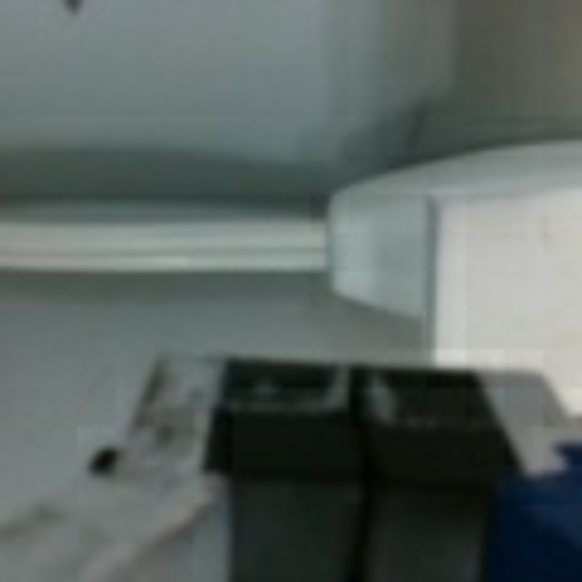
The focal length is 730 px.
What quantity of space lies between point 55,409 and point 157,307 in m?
0.027

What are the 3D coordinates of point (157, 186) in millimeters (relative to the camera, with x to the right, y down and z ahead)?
(-22, -18, 103)

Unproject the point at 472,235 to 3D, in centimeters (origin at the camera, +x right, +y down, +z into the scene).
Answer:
(1.7, -0.8, 7.9)

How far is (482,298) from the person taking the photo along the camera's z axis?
82 mm

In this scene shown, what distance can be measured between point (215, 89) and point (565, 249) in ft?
0.161

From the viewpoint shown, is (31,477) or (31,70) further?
(31,477)

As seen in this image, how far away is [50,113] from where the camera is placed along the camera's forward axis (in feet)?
0.327

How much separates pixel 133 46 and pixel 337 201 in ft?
0.107

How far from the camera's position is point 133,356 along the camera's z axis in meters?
0.119

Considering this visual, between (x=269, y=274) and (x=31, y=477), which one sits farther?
(x=31, y=477)

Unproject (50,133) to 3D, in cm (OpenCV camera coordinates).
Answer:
(-3.6, -2.5, 10.1)

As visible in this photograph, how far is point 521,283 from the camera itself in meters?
0.081

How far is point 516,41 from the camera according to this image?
0.093 metres

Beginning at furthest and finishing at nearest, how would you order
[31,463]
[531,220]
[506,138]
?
[31,463], [506,138], [531,220]

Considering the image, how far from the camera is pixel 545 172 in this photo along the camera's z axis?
0.268ft

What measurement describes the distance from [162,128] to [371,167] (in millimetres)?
29

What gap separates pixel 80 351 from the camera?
11.9 centimetres

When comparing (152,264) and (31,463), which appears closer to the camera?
(152,264)

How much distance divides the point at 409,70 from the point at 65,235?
49 millimetres

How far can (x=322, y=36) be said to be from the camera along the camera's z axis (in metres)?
0.094

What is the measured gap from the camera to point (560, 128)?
9.8cm

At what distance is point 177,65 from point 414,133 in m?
0.032

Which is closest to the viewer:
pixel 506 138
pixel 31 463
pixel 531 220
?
pixel 531 220
